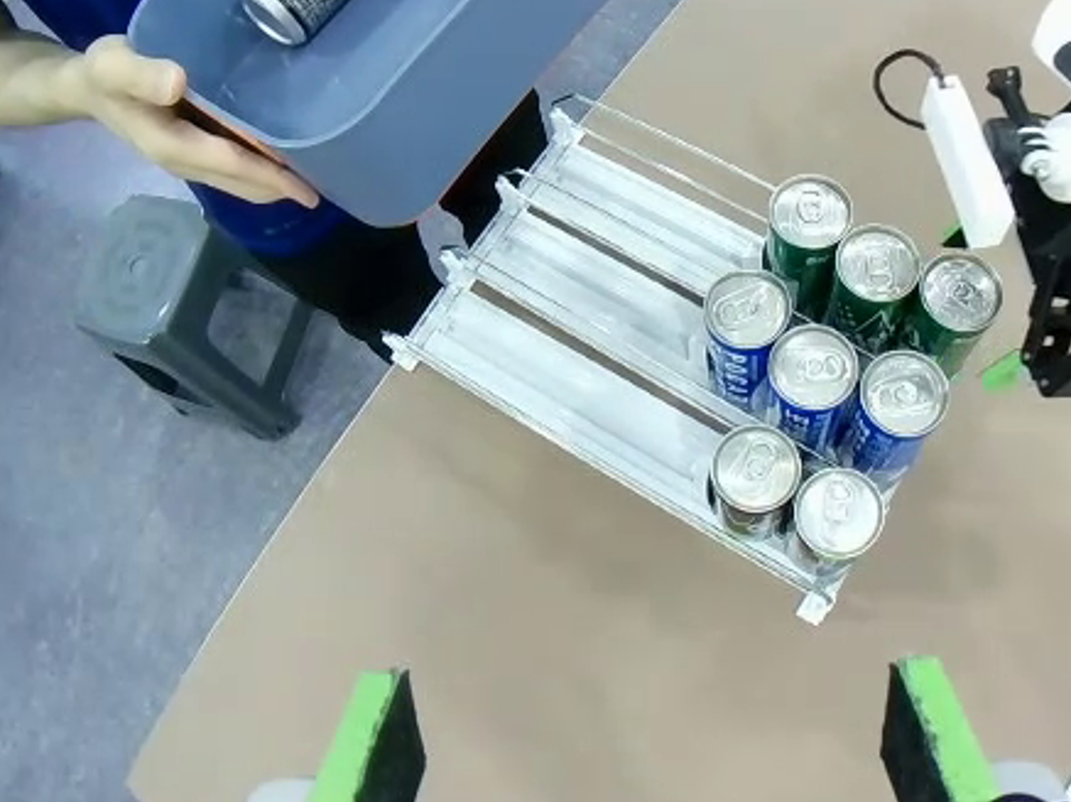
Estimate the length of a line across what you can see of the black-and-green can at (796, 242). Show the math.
Physical size ≈ 4.2 cm
Edges: (768, 234), (834, 253)
Size in pixels = √((834 - 768)² + (253 - 234)²) = 69 px
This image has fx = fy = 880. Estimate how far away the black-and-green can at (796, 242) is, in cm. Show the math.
Depth = focal length × physical size / size in pixels = 880 × 4.2 / 69 = 53.6 cm
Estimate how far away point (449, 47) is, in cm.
37.0
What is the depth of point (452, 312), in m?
0.679
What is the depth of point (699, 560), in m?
0.614
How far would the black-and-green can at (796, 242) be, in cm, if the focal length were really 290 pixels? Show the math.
Depth = focal length × physical size / size in pixels = 290 × 4.2 / 69 = 17.7 cm
